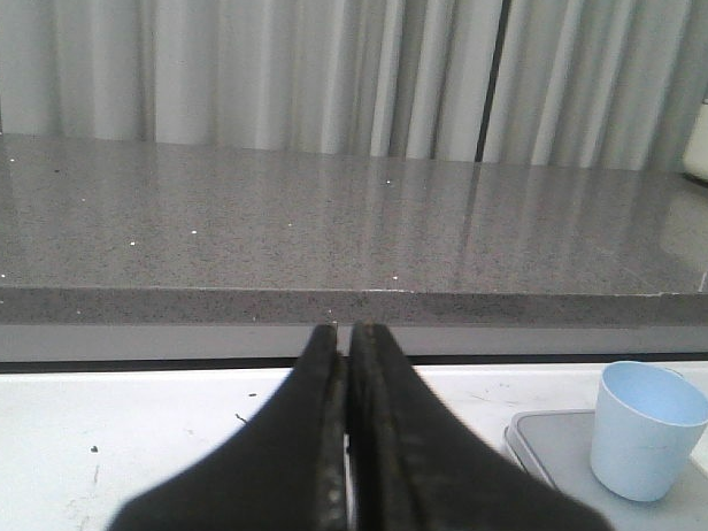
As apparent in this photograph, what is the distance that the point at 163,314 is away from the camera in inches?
22.63

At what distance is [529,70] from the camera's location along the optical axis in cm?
119.7

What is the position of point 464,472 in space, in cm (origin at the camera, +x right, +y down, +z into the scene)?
(1.3, 2.5, 6.9)

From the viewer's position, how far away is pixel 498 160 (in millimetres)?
1256

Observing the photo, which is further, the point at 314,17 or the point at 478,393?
the point at 314,17

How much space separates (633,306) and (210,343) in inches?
18.78

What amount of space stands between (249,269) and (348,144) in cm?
65.6

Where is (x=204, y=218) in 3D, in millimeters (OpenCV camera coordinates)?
(-201, -63, 754)

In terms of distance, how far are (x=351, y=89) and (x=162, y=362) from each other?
74.4 centimetres

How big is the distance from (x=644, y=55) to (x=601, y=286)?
2.770 feet

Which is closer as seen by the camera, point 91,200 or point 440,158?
point 91,200

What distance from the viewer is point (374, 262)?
0.667 meters

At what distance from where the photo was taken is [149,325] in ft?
1.912

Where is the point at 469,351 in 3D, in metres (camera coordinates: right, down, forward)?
(0.133, 0.099, 0.658)

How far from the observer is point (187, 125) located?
1.125 metres

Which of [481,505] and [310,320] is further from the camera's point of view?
[310,320]

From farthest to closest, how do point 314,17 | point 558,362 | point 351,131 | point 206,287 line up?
1. point 351,131
2. point 314,17
3. point 558,362
4. point 206,287

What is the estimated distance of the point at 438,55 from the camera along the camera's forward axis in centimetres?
114.3

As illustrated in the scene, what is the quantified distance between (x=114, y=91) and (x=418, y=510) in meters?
1.185

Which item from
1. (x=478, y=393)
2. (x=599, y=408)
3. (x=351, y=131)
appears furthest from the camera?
(x=351, y=131)

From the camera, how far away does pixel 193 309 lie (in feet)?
1.896

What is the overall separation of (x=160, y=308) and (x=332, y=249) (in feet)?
0.710

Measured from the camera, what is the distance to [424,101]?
118.1cm
